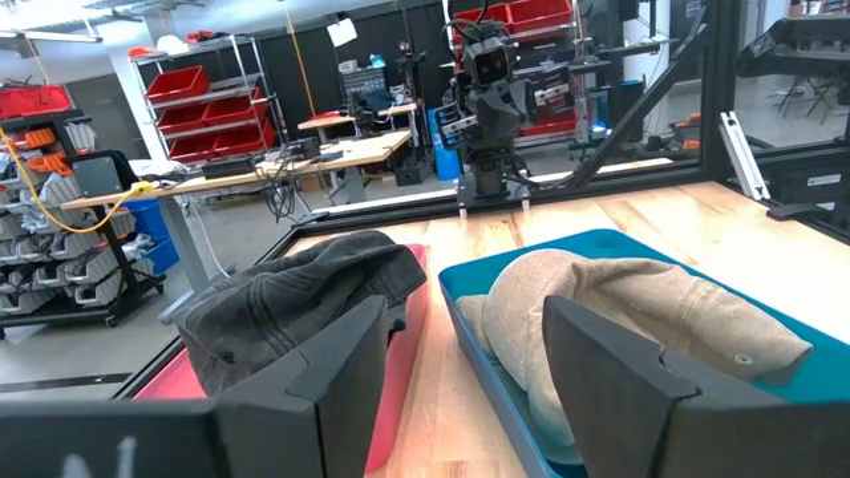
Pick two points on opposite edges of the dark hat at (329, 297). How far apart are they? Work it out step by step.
Physical size ≈ 17.5 cm
Edges: (186, 346), (420, 266)
Size in the image = √((420 − 186)² + (346 − 266)²) = 247 px
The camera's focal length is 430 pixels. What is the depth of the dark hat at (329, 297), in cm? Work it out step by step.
Distance = focal length × physical size / size in the image = 430 × 17.5 / 247 = 30.5 cm
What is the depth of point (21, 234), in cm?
241.4
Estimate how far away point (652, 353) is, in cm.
7.2
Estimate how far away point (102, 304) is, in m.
2.575
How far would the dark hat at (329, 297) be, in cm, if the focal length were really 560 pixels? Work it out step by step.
Distance = focal length × physical size / size in the image = 560 × 17.5 / 247 = 39.7 cm
